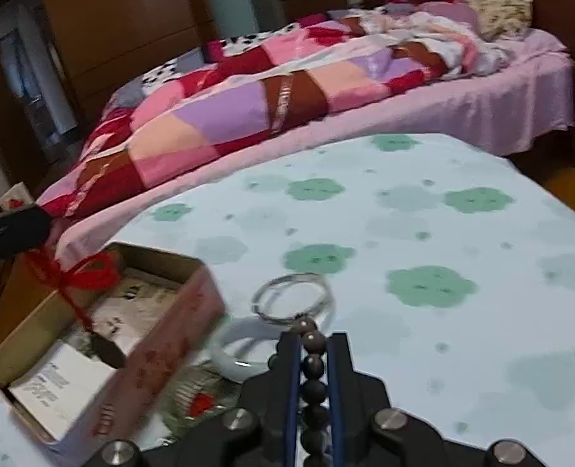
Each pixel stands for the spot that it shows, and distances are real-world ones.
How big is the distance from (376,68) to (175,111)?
63.8 centimetres

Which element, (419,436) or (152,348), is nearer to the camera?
(419,436)

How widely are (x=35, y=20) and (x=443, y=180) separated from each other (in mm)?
5169

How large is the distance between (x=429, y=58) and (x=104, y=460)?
137.0 cm

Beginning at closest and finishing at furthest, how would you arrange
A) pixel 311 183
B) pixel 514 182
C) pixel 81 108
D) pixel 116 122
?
pixel 514 182 < pixel 311 183 < pixel 116 122 < pixel 81 108

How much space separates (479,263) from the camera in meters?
0.28

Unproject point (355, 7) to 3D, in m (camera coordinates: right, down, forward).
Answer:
(0.547, -1.894, 2.819)

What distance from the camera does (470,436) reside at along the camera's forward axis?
0.593 ft

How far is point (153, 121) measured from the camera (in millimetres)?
1055

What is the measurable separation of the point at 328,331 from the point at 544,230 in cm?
20.9

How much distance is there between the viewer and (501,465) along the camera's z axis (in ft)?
0.19

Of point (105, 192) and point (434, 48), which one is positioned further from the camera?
point (434, 48)

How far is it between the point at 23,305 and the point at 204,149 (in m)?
1.38

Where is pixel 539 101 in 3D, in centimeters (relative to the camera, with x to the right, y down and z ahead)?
(91.1, -49.4, 114.1)

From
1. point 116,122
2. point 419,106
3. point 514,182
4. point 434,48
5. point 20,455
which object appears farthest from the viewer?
point 116,122

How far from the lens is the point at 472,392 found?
0.668 feet

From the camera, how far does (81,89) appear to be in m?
2.89

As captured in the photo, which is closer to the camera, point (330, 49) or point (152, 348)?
point (152, 348)

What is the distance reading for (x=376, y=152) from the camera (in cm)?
47.1

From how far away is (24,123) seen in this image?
330.2 cm

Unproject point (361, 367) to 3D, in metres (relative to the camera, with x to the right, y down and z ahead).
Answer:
(0.049, 0.091, 0.247)

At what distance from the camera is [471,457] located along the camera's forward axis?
6.5 cm

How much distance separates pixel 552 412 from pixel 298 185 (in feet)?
1.19
